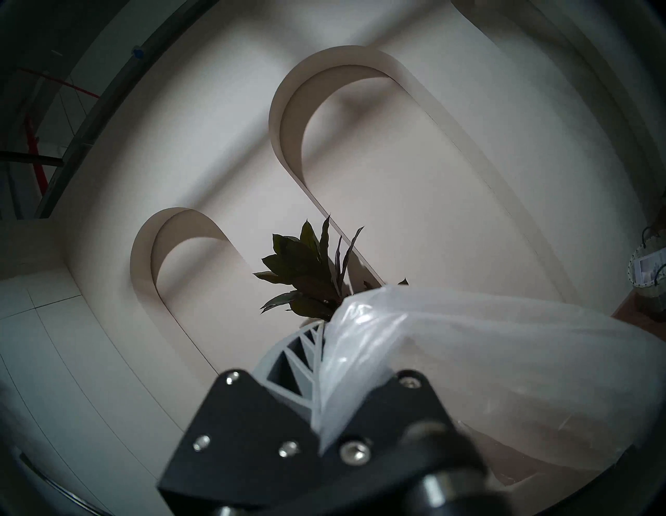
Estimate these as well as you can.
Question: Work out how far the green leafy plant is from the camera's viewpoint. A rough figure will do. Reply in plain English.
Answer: From the lens, the green leafy plant is about 102 cm away.

